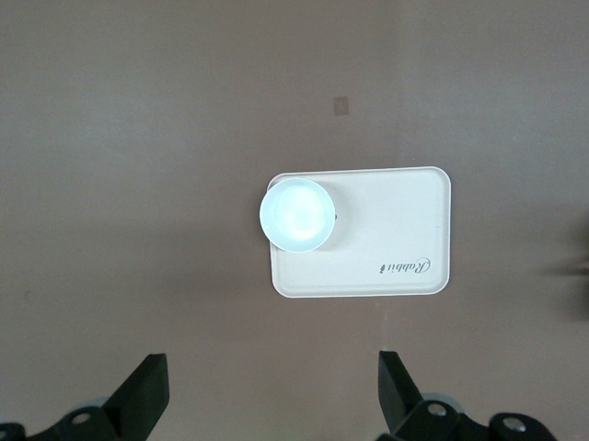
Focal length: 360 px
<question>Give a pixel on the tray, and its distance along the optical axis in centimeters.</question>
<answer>(396, 231), 60.9 cm</answer>
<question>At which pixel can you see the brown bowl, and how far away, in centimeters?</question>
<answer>no brown bowl in this image</answer>
